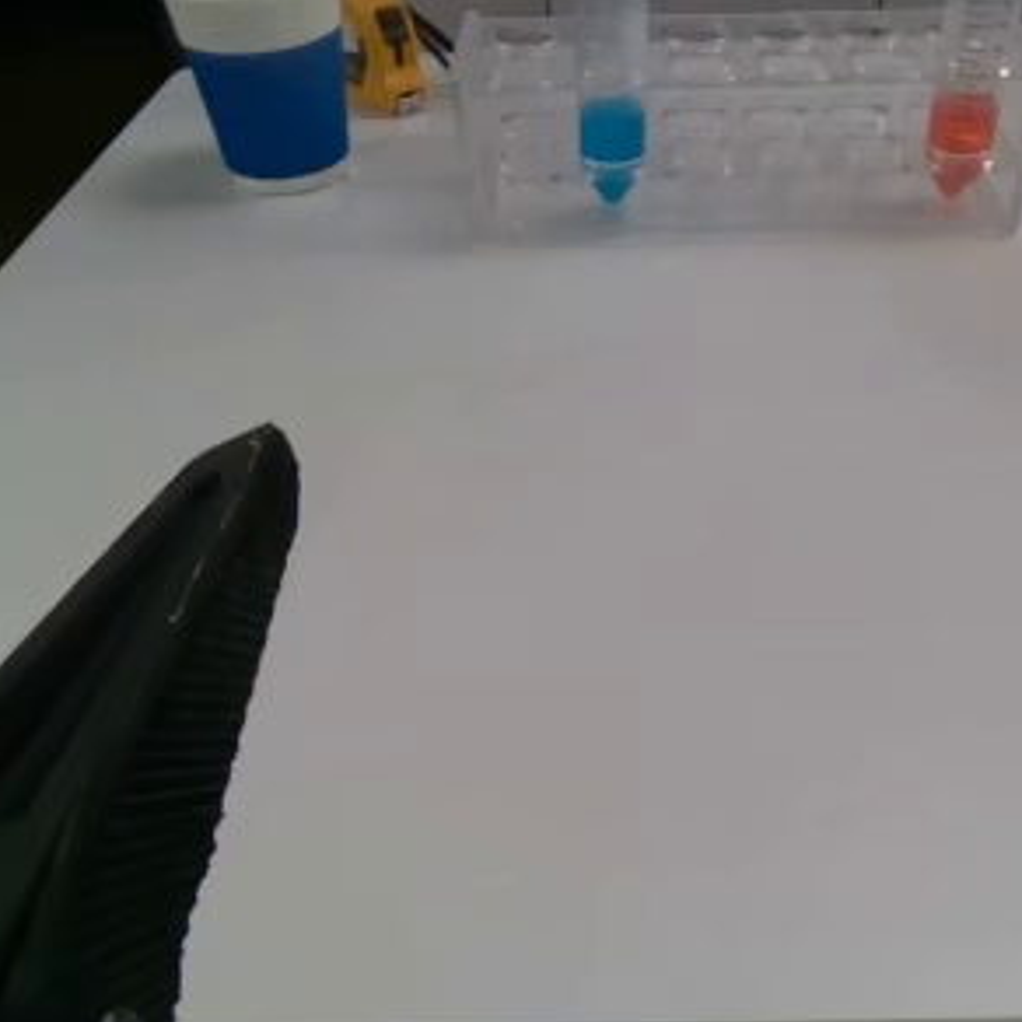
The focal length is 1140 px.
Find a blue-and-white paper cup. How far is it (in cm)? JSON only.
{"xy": [257, 1], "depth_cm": 46.4}
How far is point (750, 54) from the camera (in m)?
0.474
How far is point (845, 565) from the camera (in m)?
0.328
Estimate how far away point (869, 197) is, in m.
0.485
